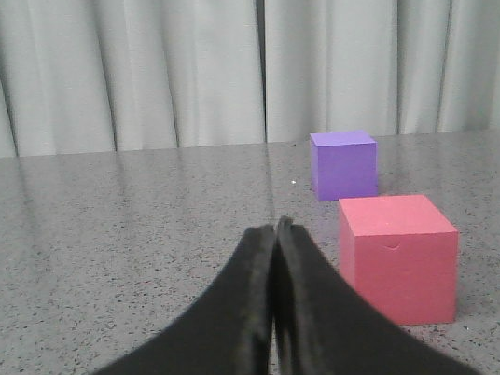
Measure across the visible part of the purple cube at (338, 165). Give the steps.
Real size ~ 6.5 cm
Edge pixels: (312, 166), (376, 164)
Size in the image = sqrt((376 - 312)**2 + (166 - 164)**2) = 64 px
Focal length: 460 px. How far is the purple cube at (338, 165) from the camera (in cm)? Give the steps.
Depth = focal length * real size / size in the image = 460 * 6.5 / 64 = 46.7 cm
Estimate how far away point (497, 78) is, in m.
0.735
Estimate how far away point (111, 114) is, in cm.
71.7
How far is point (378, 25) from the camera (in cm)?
68.2
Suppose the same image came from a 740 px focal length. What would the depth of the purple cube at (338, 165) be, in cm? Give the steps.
Depth = focal length * real size / size in the image = 740 * 6.5 / 64 = 75.2 cm
